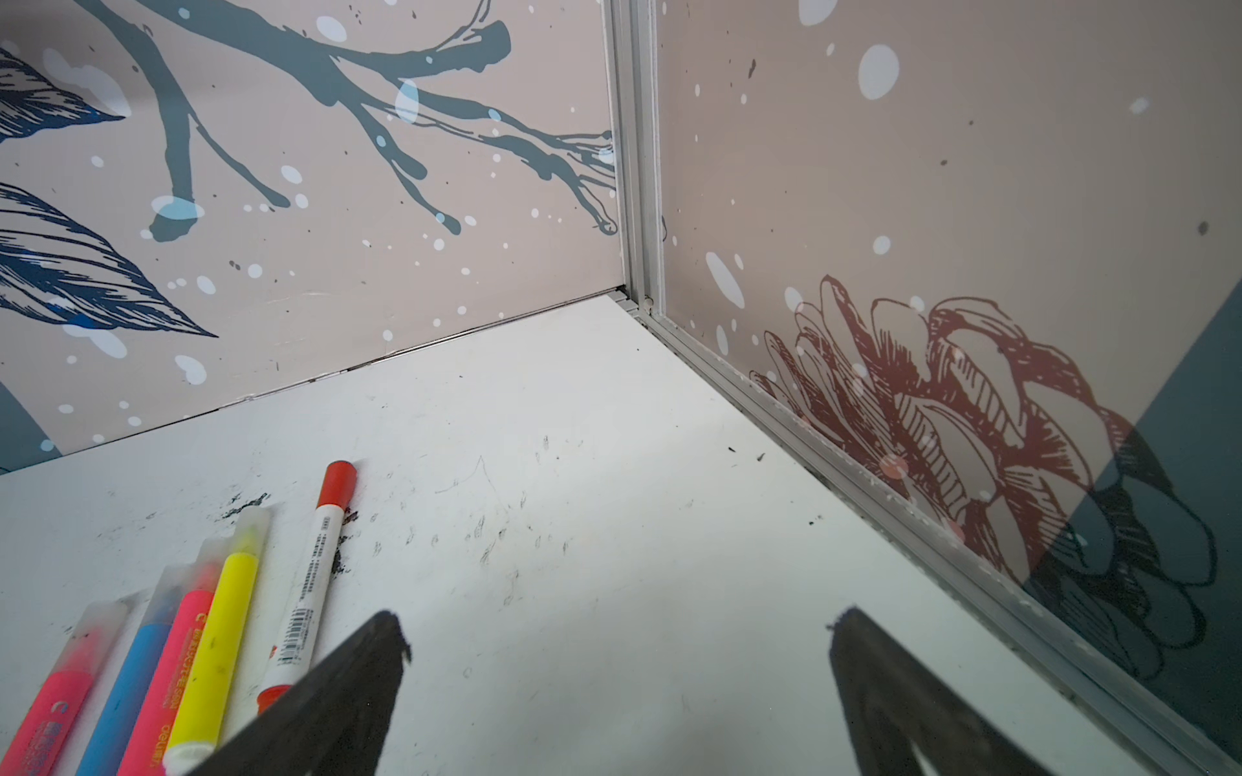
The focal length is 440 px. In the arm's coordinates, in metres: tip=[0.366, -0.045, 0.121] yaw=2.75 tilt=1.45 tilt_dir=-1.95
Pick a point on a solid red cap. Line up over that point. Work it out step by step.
Solid red cap: at (343, 475)
Going straight down, the gripper lands: below the picture
Gap right in the picture ≈ -0.189 m
Gap up in the picture ≈ 0.162 m
Picture right, in the arm's axes = (cos(yaw), sin(yaw)) = (cos(2.75), sin(2.75)) = (-0.924, 0.382)
Picture up, in the arm's axes = (-sin(yaw), cos(yaw)) = (-0.382, -0.924)
Move = gap right * picture right + gap up * picture up = -0.189 * (-0.924, 0.382) + 0.162 * (-0.382, -0.924) = (0.113, -0.222) m
New position = tip + move = (0.366, -0.045) + (0.113, -0.222) = (0.479, -0.267) m
Length of the move = sqrt(0.113^2 + (-0.222)^2) = 0.249 m
Lined up before the move (within 0.02 m)? 0.249 >= 0.02, so no
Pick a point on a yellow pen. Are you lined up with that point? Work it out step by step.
Yellow pen: at (200, 715)
Going straight down, the gripper lands: below the picture
Gap right in the picture ≈ -0.184 m
Gap up in the picture ≈ 0.032 m
Picture right, in the arm's axes = (cos(yaw), sin(yaw)) = (cos(2.75), sin(2.75)) = (-0.924, 0.382)
Picture up, in the arm's axes = (-sin(yaw), cos(yaw)) = (-0.382, -0.924)
Move = gap right * picture right + gap up * picture up = -0.184 * (-0.924, 0.382) + 0.032 * (-0.382, -0.924) = (0.158, -0.100) m
New position = tip + move = (0.366, -0.045) + (0.158, -0.100) = (0.524, -0.145) m
Length of the move = sqrt(0.158^2 + (-0.100)^2) = 0.187 m
Lined up (within 0.02 m)? 0.187 >= 0.02, so no
